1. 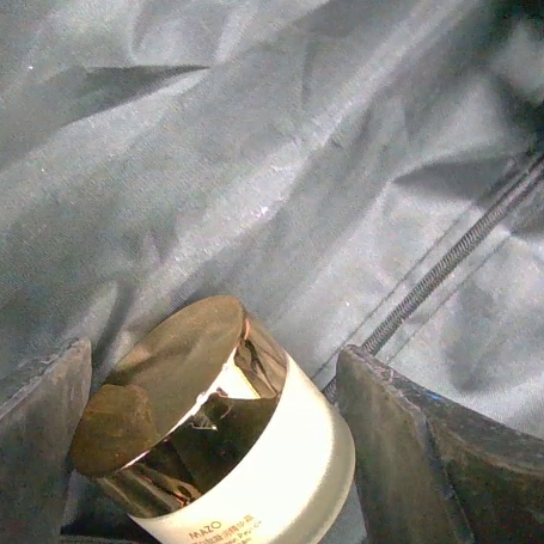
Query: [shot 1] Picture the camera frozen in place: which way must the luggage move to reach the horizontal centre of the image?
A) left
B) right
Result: A
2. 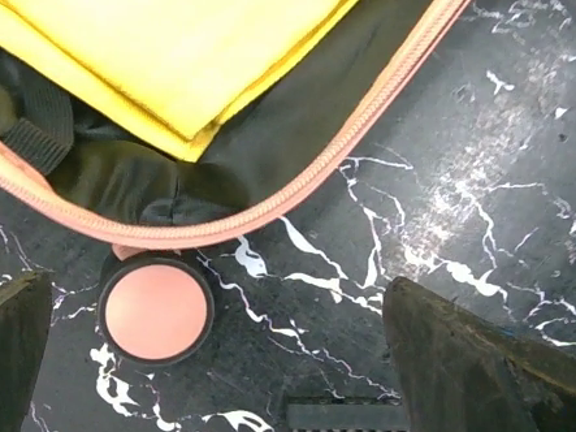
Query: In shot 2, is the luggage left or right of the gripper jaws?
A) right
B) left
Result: B
